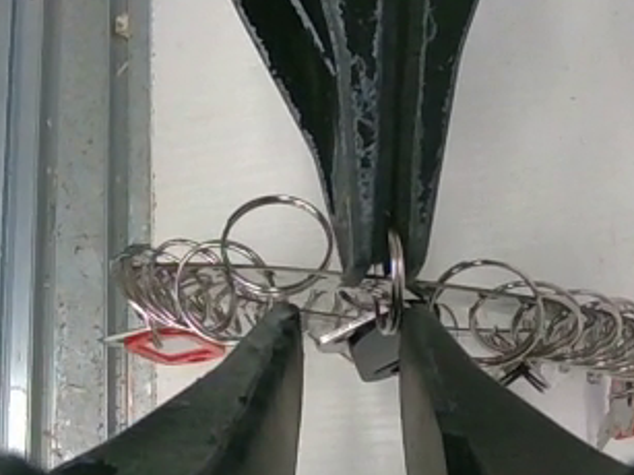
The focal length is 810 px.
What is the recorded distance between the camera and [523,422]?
90 mm

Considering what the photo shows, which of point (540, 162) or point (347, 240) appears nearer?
point (347, 240)

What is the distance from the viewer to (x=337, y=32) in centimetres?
12.9

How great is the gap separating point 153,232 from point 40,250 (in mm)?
48

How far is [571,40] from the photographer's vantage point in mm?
312

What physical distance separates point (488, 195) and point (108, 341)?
153 mm

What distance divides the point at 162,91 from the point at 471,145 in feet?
0.419

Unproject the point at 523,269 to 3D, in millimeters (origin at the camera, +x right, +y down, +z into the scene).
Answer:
(76, 12, 292)

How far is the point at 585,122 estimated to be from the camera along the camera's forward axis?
303 millimetres

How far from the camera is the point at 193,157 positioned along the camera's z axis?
0.322 m

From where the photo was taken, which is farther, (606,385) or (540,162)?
(540,162)

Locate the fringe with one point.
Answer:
[604, 329]

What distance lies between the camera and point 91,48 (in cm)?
34.5

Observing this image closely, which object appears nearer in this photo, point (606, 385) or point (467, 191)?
point (606, 385)

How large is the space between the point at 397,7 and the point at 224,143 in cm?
19.8

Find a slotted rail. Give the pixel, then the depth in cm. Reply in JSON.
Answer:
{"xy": [5, 139], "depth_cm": 33.6}

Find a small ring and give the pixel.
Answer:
(397, 275)

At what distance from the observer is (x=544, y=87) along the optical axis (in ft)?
1.012

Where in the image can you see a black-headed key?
(372,345)

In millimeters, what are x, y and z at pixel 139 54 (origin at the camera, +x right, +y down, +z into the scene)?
(-74, -77, 340)

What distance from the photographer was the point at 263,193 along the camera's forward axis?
12.36 inches
